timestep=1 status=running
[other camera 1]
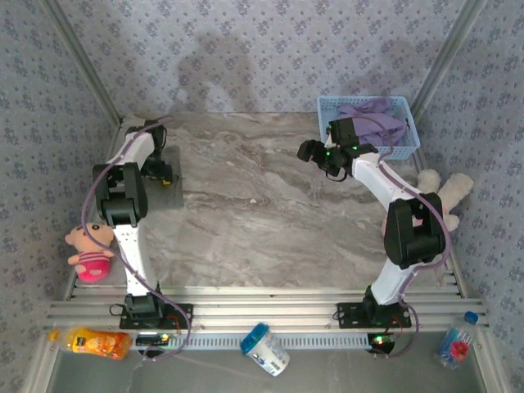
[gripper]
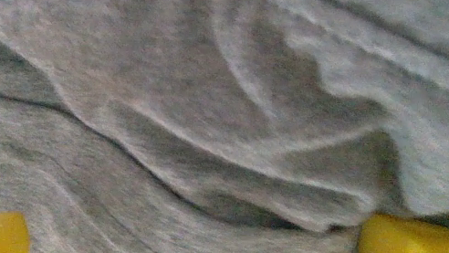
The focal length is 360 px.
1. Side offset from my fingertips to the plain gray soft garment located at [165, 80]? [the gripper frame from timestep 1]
Left 0.7 centimeters
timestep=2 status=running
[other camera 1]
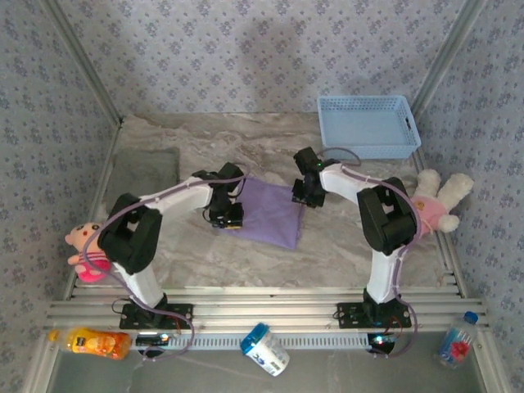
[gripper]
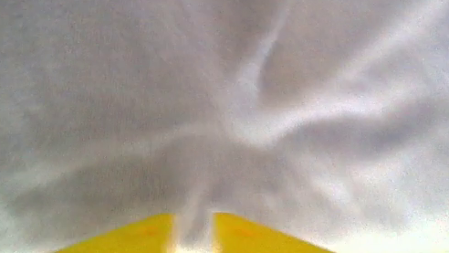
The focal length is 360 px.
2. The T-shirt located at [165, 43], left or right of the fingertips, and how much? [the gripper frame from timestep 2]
Left 0.8 centimeters
